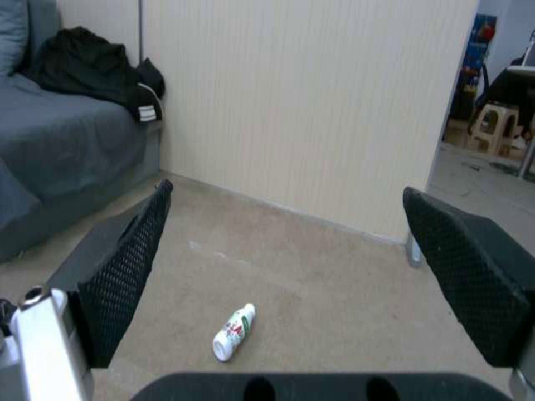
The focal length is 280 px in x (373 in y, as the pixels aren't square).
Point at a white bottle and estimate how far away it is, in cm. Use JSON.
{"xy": [227, 340], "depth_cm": 61.4}
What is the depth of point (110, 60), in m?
1.180
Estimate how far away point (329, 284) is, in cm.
90.5
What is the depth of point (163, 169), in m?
1.391
